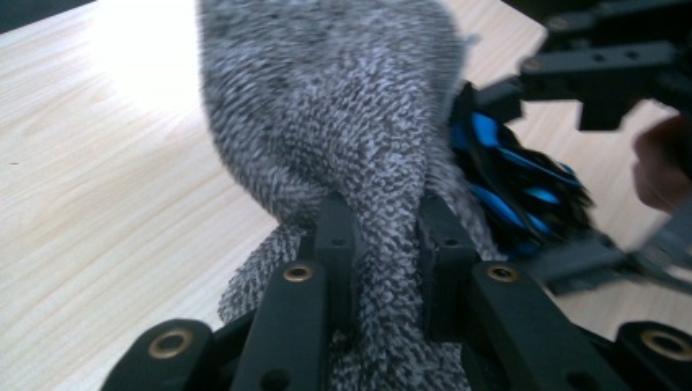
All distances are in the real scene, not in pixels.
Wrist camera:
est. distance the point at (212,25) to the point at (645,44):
6.2 inches
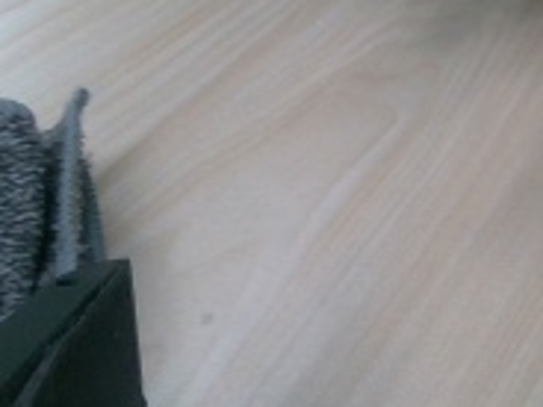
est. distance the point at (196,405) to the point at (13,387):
4.1 inches
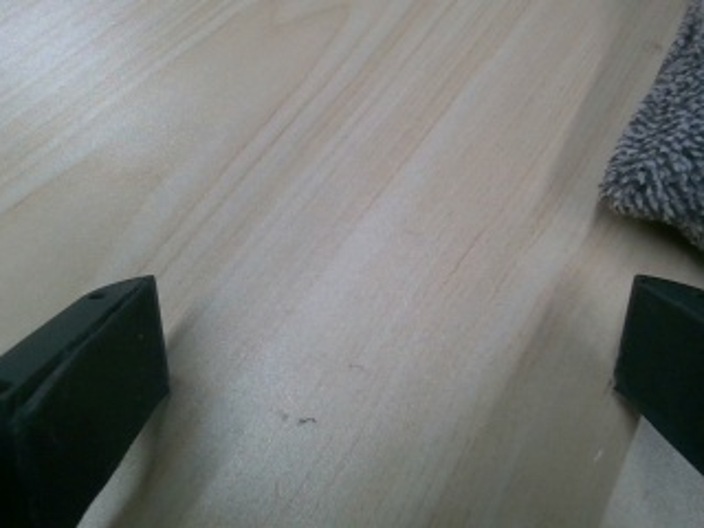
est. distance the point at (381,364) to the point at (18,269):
3.4 inches
